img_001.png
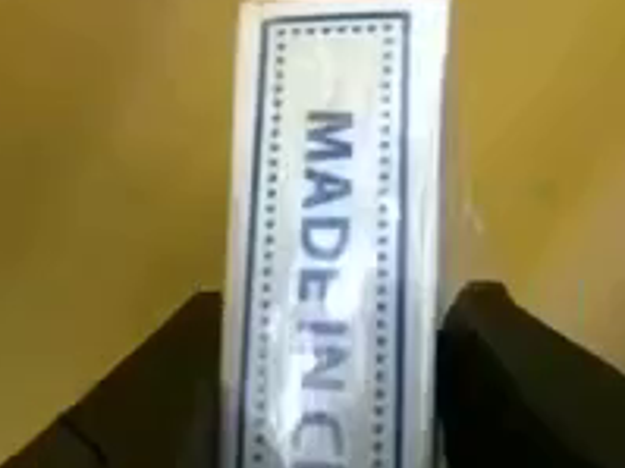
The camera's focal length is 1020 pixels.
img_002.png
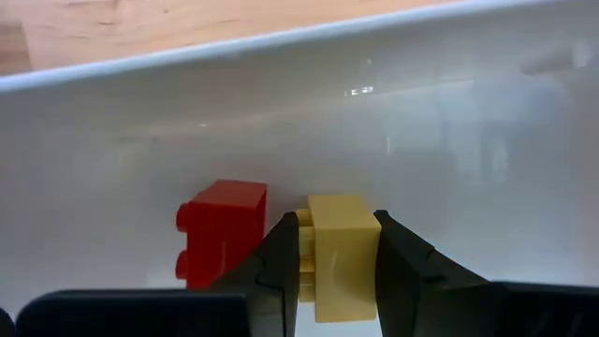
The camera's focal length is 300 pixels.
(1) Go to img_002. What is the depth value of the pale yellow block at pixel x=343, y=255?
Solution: approximately 8.5 cm
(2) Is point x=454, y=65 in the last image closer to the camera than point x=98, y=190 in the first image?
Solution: yes
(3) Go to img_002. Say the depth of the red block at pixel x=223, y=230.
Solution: approximately 9.1 cm
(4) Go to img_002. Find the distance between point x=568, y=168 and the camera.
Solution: approximately 11.8 cm
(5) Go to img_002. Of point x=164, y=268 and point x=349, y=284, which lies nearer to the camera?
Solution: point x=349, y=284
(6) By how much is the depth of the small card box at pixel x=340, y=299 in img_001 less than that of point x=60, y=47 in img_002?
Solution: 3.2 cm
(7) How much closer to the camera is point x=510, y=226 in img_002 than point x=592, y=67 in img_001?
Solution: 7.4 cm
